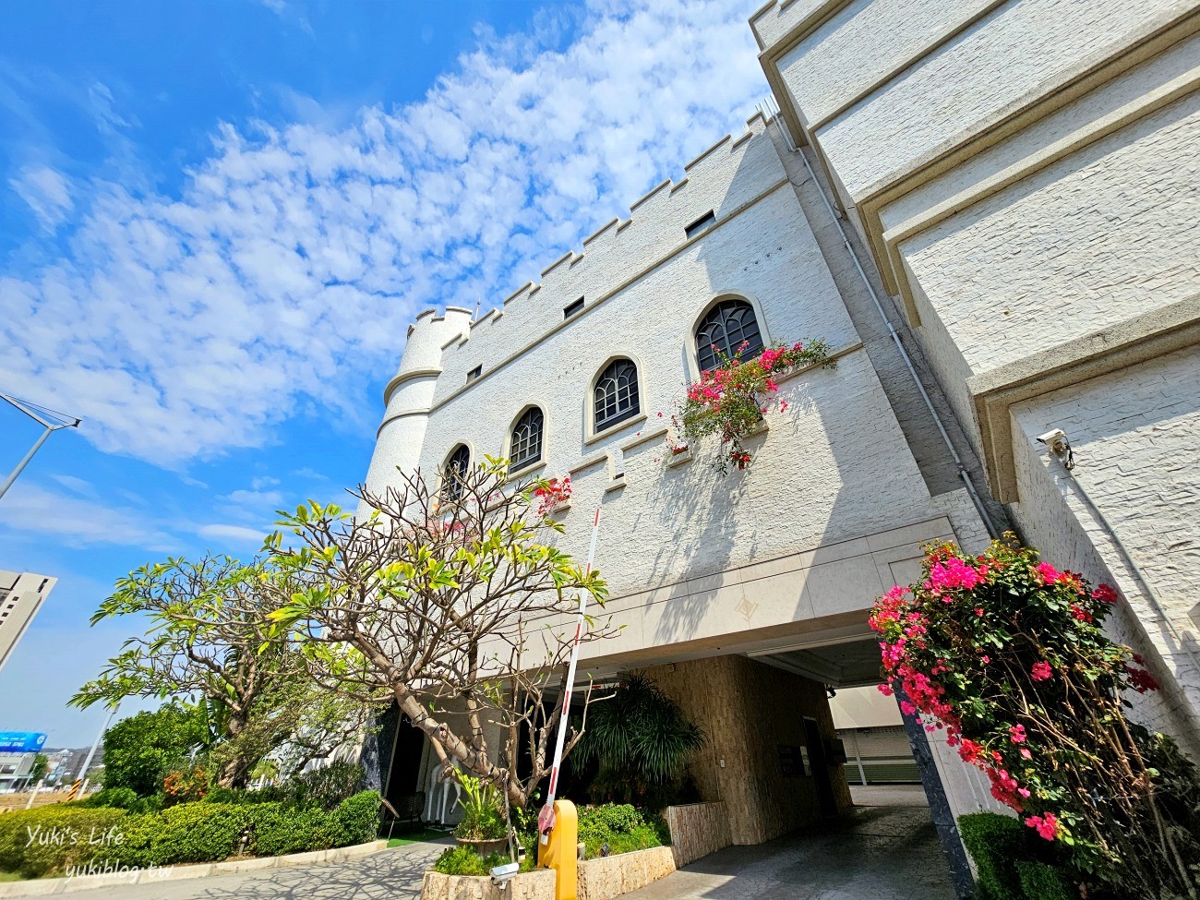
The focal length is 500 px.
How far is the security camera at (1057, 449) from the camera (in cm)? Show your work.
Edges: (1038, 435), (1072, 469)
True size ≈ 32.0 cm
Size in pixels = √((1072 - 1038)² + (469 - 435)²) = 48 px
Depth = focal length · true size / size in pixels = 500 · 32.0 / 48 = 333.3 cm
